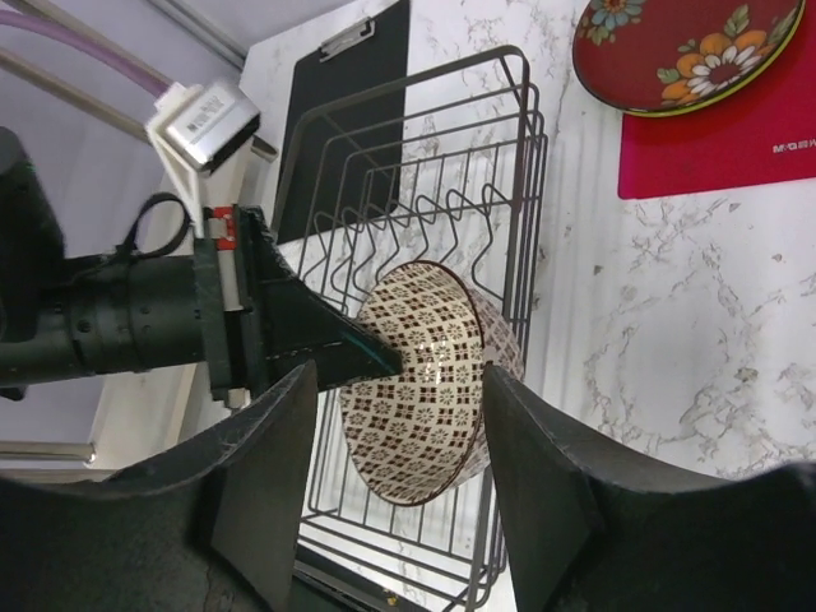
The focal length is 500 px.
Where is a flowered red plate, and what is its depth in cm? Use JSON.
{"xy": [653, 58], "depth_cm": 40.6}
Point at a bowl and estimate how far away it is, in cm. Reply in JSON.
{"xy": [412, 423], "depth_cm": 28.0}
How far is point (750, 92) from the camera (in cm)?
36.8
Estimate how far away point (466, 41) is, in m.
0.56
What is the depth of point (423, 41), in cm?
59.8
